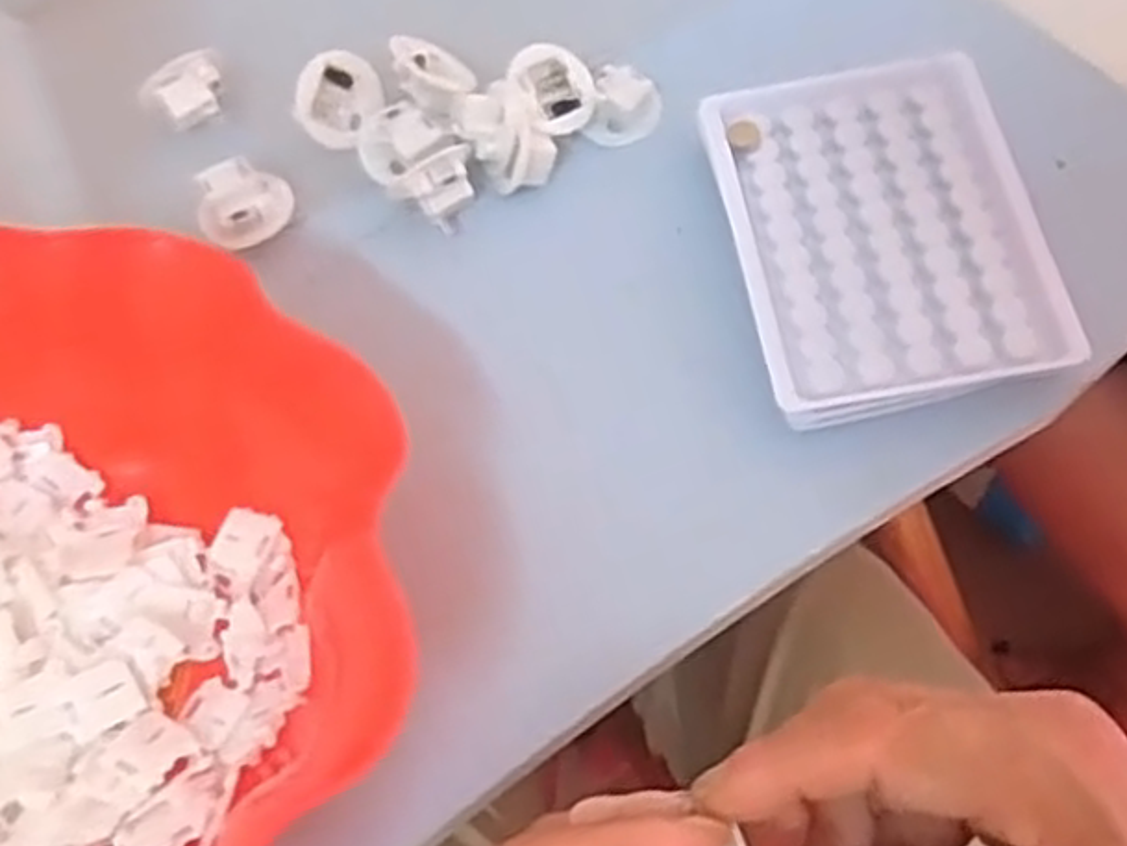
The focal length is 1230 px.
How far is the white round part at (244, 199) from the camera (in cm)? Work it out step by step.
Opposite edges: (197, 205), (295, 205)
Actual size ≈ 3.4 cm
Size in pixels = 295 - 197 = 98 px
Distance from the camera = focal length · actual size / size in pixels = 1230 · 3.4 / 98 = 42.7 cm
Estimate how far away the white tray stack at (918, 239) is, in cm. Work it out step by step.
Opposite edges: (849, 70), (938, 396)
Actual size ≈ 11.3 cm
Size in pixels = √((938 - 849)² + (396 - 70)²) = 338 px
Distance from the camera = focal length · actual size / size in pixels = 1230 · 11.3 / 338 = 41.1 cm
